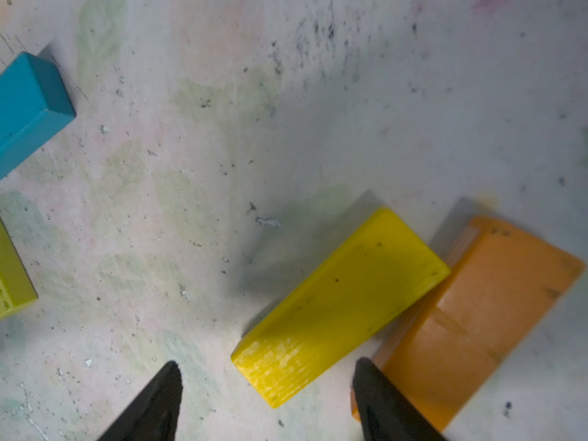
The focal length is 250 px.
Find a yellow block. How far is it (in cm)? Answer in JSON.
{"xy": [384, 268], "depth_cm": 9.3}
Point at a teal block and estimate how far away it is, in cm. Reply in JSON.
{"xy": [21, 111], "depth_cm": 13.2}
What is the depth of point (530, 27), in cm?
8.3
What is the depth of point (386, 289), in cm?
9.3
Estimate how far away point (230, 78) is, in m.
0.114
